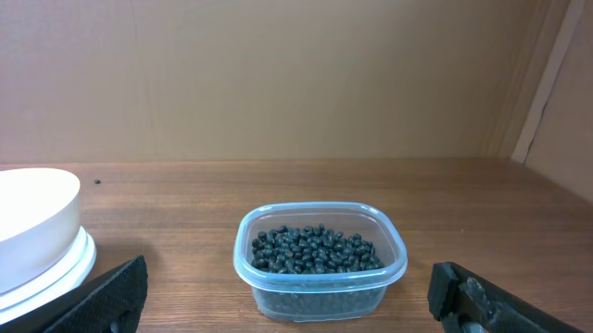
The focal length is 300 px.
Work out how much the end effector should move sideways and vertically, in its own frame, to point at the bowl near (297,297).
In the gripper's frame, pointing the fingers straight at the bowl near (297,297) calls for a shift of 0.3 cm to the right and 13.7 cm down.

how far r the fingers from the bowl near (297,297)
The fingertips are 17.9 cm from the bowl near (297,297).

